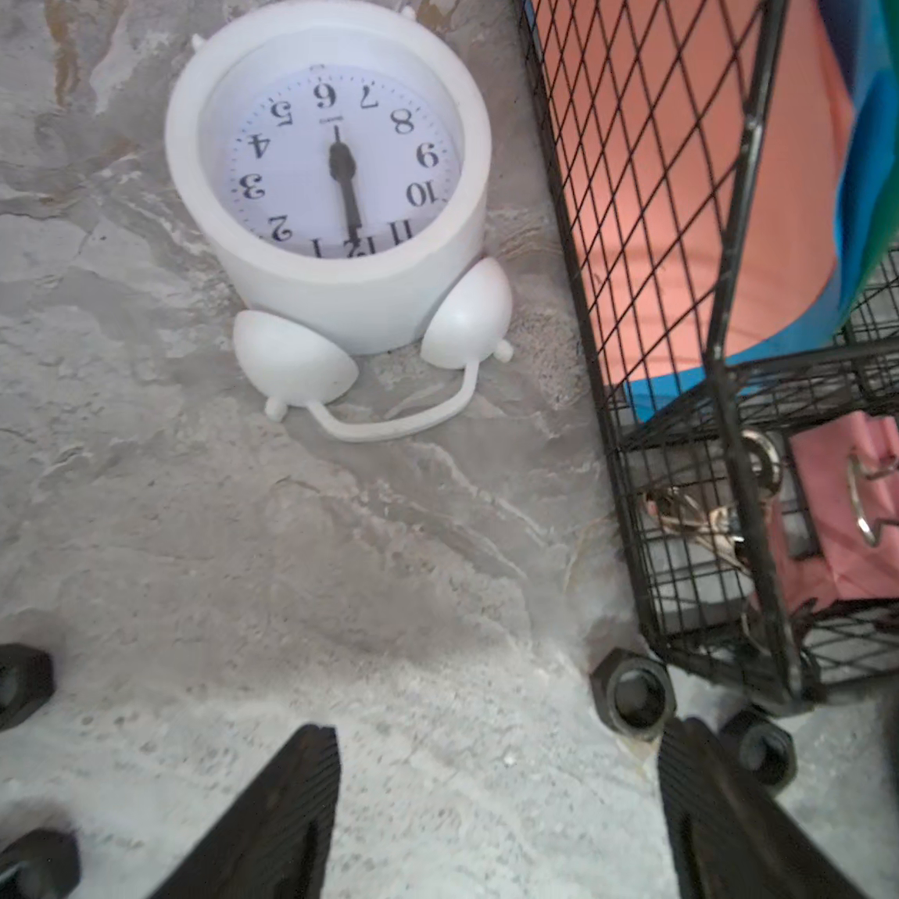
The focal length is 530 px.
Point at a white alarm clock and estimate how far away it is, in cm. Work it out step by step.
Position in the image: (331, 165)
Opposite edges: (222, 262), (489, 164)
Span in pixels = sqrt((489 - 222)^2 + (262 - 164)^2) = 284 px
True span: about 7.4 cm
Depth = focal length * true span / span in pixels = 530 * 7.4 / 284 = 13.8 cm
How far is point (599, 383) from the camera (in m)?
0.17
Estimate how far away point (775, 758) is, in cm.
15.2
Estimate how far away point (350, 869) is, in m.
0.14
